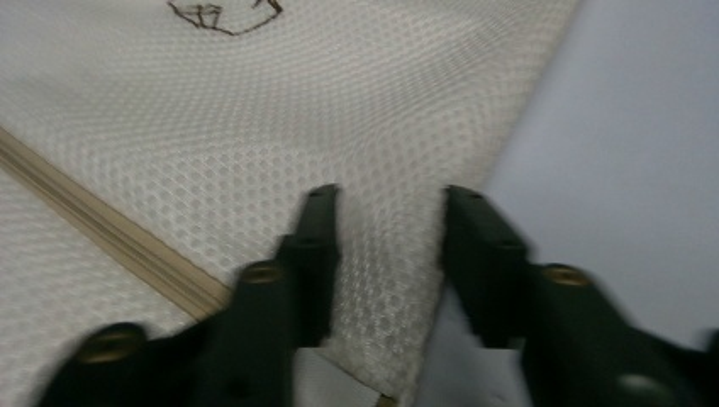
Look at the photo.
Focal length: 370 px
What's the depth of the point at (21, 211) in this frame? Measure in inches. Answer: About 3.8 inches
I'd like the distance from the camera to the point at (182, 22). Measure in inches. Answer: About 6.1 inches
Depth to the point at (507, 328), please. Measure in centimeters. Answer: About 7.2 centimeters
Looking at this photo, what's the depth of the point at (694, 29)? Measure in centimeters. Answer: About 14.9 centimeters
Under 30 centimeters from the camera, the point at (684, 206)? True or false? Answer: True
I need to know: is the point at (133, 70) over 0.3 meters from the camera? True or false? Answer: False
